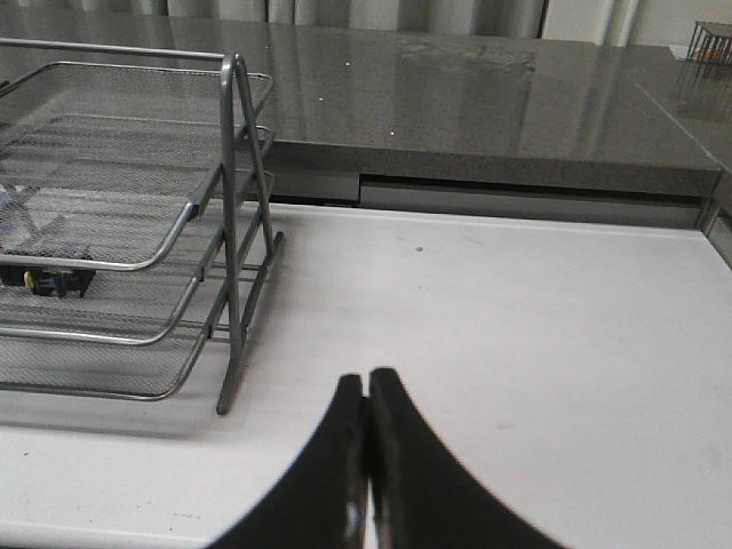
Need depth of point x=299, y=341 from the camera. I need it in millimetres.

563 mm.

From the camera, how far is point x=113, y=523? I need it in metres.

0.406 m.

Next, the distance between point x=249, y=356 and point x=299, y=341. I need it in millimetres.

50 mm.

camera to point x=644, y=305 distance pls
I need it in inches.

24.9 in.

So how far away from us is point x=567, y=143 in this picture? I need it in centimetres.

75.0 cm.

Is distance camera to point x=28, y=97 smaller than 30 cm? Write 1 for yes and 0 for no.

0

